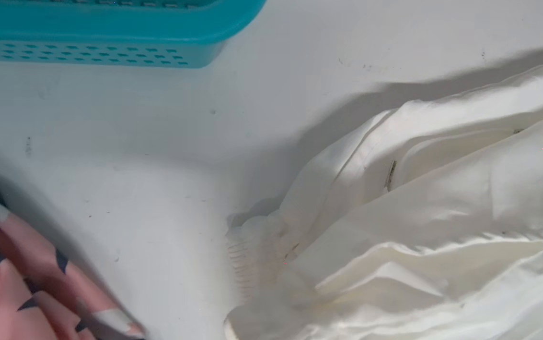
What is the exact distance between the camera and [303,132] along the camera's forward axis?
0.230 m

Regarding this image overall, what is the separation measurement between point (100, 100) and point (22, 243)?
0.096 meters

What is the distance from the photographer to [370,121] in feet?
0.747

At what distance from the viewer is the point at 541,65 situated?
0.244m

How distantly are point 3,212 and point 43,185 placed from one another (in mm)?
28

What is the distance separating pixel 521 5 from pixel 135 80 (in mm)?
297

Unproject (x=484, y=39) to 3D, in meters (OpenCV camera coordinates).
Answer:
(0.164, -0.093, 0.245)

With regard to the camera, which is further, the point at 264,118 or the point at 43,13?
the point at 264,118

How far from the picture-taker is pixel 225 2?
13.0 cm

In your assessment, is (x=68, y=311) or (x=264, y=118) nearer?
(x=68, y=311)

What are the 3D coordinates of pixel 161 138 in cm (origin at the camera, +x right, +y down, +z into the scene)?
(-7.4, -2.0, 22.6)

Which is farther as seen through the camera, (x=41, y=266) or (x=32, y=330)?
(x=41, y=266)

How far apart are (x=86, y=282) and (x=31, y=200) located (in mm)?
65

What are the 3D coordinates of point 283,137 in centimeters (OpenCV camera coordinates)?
(0.9, -2.1, 22.9)

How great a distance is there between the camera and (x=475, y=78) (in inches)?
9.45

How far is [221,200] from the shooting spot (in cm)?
22.1

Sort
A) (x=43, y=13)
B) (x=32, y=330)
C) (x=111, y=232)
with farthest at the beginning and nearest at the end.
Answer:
(x=111, y=232) → (x=32, y=330) → (x=43, y=13)

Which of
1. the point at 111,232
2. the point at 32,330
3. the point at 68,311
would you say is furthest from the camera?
the point at 111,232

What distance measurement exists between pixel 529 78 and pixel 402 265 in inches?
7.44

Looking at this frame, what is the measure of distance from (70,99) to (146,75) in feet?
0.171

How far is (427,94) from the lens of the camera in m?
0.238

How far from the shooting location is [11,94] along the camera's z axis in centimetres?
22.7

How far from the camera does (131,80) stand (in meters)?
0.231
